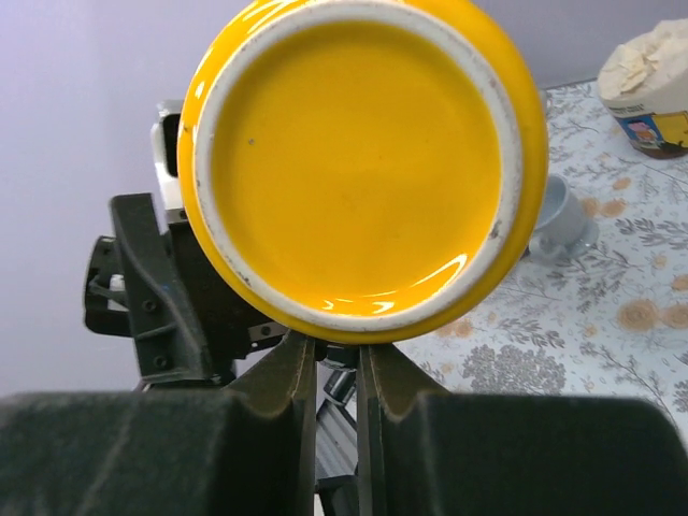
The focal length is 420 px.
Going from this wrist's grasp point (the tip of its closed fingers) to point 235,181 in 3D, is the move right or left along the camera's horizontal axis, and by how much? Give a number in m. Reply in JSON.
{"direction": "left", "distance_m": 0.022}

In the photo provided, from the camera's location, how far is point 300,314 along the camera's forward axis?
0.098 m

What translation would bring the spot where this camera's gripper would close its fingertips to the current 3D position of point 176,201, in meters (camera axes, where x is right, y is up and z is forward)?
(-0.095, 0.054, 0.092)

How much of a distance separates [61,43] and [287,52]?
66.0 centimetres

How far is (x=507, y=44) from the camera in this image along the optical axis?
0.079m

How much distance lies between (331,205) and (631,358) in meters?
0.488

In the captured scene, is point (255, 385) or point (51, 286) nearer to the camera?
point (255, 385)

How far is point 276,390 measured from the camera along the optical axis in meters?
0.078

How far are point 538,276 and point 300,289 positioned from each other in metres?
0.571

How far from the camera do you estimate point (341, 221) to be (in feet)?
0.301

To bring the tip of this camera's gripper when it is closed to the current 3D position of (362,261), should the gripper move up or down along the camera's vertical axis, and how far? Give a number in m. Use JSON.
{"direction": "up", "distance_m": 0.019}

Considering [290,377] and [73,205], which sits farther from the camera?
[73,205]

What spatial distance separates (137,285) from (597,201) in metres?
0.590

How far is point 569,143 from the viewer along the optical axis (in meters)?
0.672

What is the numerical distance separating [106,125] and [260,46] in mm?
635

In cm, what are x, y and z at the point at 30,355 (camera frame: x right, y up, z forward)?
(-46.5, -13.7, 61.9)

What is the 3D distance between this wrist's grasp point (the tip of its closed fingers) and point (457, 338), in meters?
0.545

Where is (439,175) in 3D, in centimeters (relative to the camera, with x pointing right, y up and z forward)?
(1.9, 1.8, 8.5)

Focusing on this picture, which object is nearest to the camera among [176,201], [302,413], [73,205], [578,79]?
[302,413]

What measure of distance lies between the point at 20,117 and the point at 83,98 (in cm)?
8.1

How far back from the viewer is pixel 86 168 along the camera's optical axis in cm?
60.2

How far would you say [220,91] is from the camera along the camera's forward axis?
8.3 centimetres

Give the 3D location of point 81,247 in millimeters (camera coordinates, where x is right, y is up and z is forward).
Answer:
(-389, 22, 618)

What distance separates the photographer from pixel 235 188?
0.303 ft

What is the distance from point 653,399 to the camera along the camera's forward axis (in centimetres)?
41.5

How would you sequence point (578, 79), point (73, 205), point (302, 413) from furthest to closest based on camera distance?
point (578, 79) → point (73, 205) → point (302, 413)
